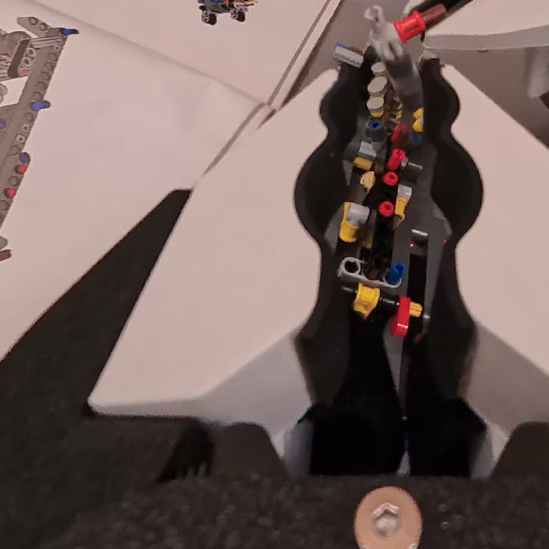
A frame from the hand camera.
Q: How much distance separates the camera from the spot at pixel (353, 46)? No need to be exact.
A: 32 cm
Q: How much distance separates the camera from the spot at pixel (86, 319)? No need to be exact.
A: 8 cm
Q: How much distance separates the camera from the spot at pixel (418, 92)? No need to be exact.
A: 15 cm
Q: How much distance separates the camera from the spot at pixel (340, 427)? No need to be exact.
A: 20 cm
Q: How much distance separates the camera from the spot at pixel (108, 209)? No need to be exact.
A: 23 cm
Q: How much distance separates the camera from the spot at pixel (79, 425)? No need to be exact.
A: 7 cm
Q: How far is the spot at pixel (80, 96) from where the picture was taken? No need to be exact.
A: 24 cm
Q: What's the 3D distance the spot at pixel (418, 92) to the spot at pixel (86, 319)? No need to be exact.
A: 11 cm
